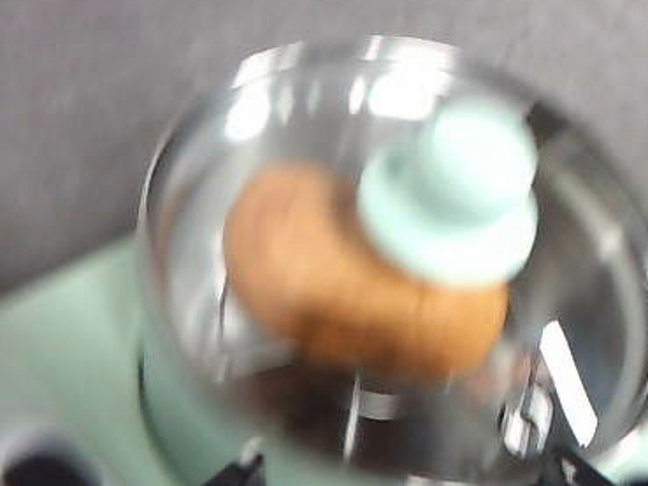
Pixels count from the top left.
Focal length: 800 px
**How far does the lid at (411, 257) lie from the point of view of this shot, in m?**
About 0.198 m from the camera.

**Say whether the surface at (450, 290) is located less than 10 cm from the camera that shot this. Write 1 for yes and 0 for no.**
0

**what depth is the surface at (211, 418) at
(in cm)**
It's 20.0 cm away.

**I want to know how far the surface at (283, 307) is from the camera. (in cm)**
Approximately 22.5 cm.

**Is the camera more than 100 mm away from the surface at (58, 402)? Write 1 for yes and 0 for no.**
1

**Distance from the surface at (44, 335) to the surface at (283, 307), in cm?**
Roughly 9.8 cm in a straight line.

